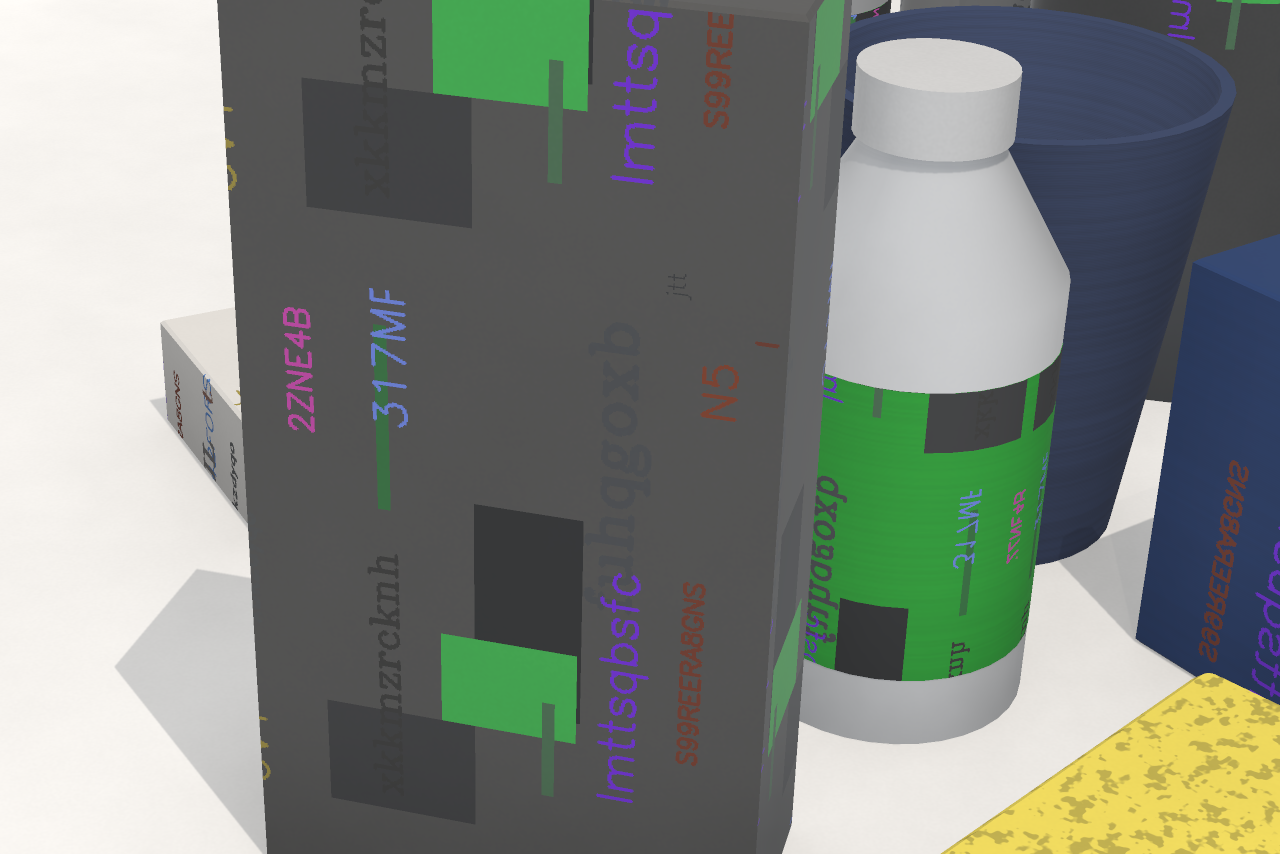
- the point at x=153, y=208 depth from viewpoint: 68.5 cm
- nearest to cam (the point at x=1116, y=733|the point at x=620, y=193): the point at x=620, y=193
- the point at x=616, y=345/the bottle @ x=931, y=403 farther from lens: the bottle @ x=931, y=403
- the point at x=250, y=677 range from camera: 47.0 cm
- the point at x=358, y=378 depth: 36.8 cm
